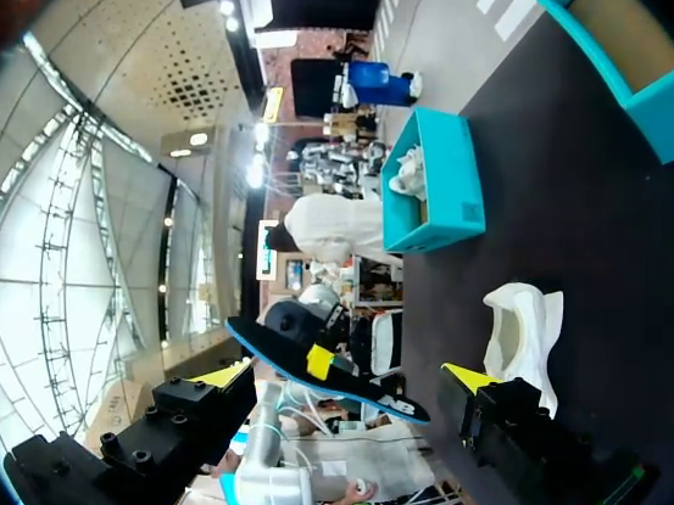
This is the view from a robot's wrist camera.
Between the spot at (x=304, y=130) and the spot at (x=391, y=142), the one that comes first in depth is the spot at (x=391, y=142).
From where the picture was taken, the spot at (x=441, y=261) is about 0.70 metres away.
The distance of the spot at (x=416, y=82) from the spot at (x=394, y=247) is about 2.90 metres.
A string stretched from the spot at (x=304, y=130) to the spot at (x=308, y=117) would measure 0.39 metres.
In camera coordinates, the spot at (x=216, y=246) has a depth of 6.50 metres.
